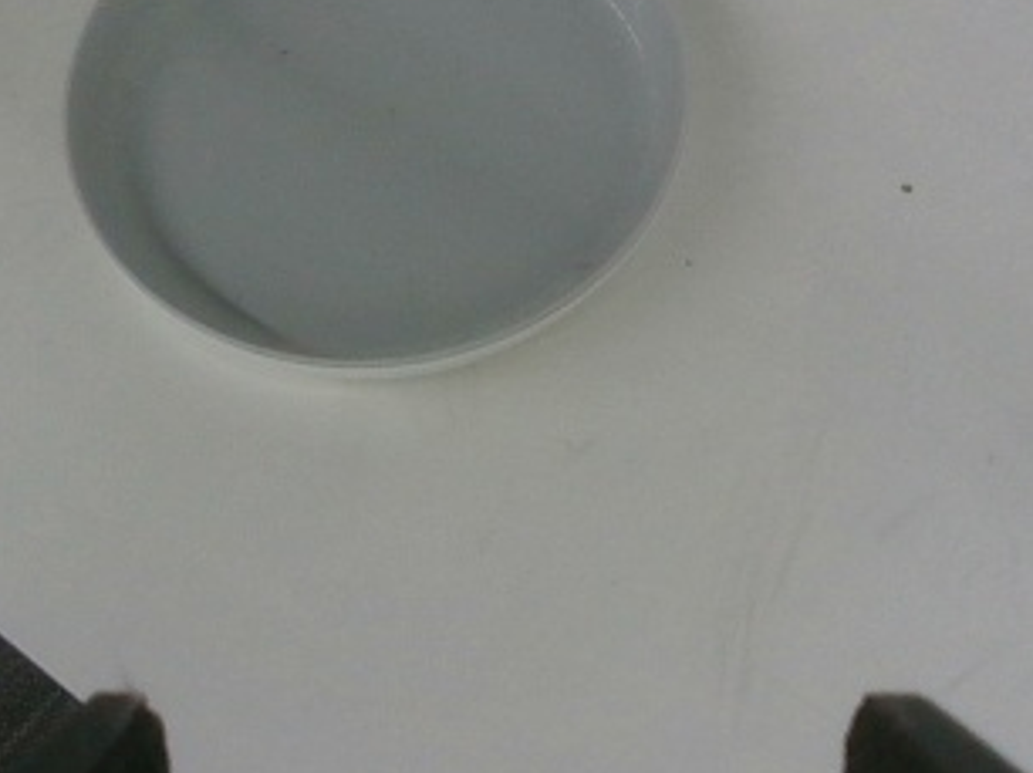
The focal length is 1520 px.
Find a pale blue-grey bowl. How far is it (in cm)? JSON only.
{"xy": [369, 106], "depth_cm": 46.4}
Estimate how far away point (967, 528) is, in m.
0.392
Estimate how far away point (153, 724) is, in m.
0.111
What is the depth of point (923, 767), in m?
0.101
